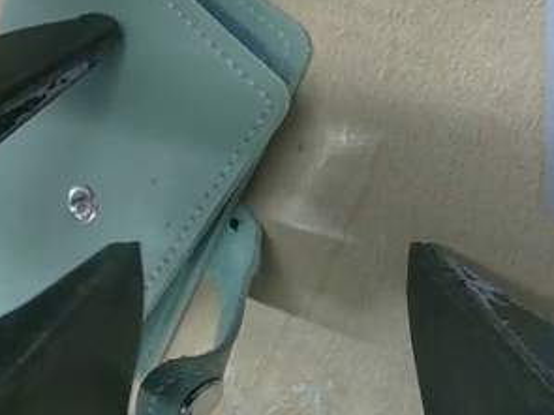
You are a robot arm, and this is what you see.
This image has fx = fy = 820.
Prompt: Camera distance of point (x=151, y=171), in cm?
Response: 17.3cm

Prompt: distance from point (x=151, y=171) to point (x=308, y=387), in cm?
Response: 5.8cm

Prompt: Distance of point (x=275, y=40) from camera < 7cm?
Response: no

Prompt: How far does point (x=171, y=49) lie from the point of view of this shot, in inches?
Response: 6.4in

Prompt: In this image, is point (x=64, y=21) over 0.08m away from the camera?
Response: yes

